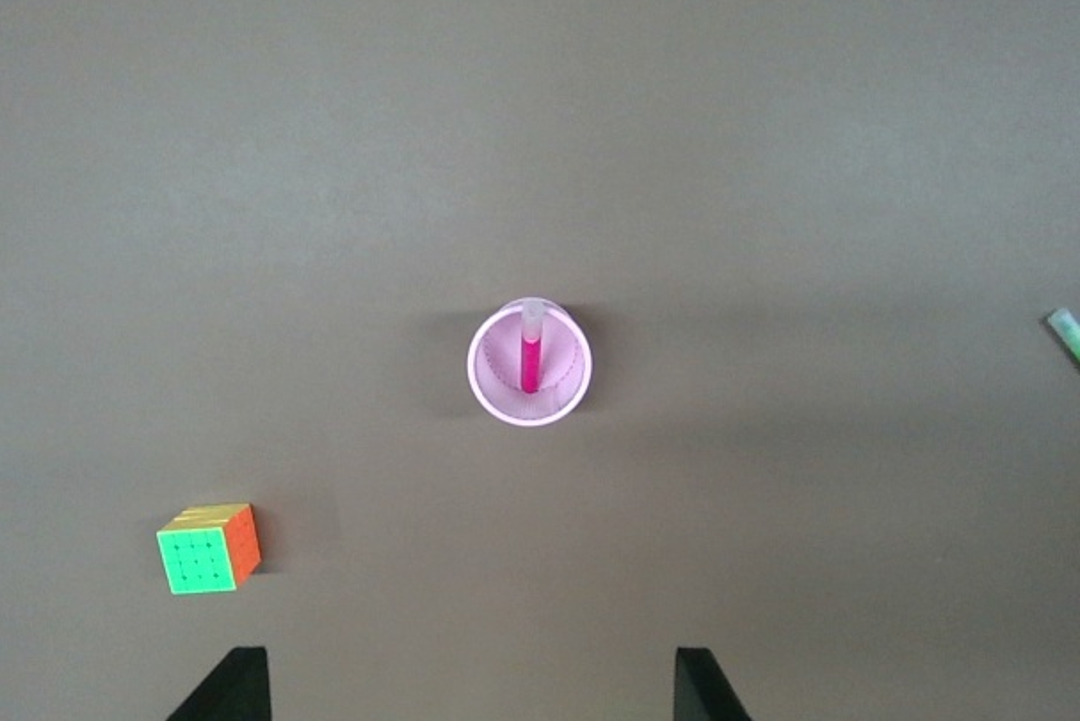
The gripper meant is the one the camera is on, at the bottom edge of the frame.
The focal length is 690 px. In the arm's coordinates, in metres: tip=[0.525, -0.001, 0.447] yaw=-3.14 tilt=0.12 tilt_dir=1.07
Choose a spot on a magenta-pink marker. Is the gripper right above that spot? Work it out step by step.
Magenta-pink marker: at (529, 355)
Going straight down, the gripper lands at: (531, 416)
Error right in the image ≈ -0.001 m
Error up in the image ≈ 0.044 m
Image right, in the arm's axes = (cos(yaw), sin(yaw)) = (cos(-3.14), sin(-3.14)) = (-1.000, -0.002)
Image up, in the arm's axes = (-sin(yaw), cos(yaw)) = (0.002, -1.000)
Move = error right × image right + error up × image up = -0.001 × (-1.000, -0.002) + 0.044 × (0.002, -1.000) = (0.001, -0.044) m
Goal = tip + move = (0.525, -0.001) + (0.001, -0.044) = (0.526, -0.045) m
Length of the move = √(0.001² + (-0.044)²) = 0.044 m
Lined up (within 0.02 m)? 0.044 ≥ 0.02, so no
